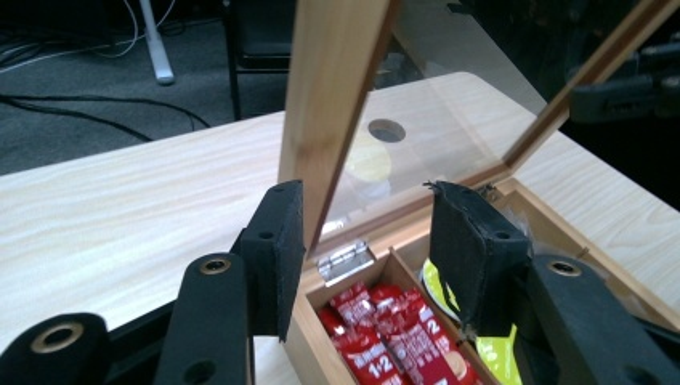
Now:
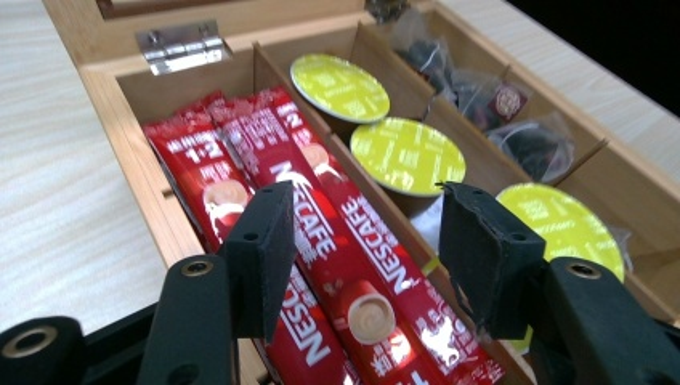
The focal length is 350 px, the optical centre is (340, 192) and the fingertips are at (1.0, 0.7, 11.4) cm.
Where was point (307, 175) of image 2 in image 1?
[452, 381]
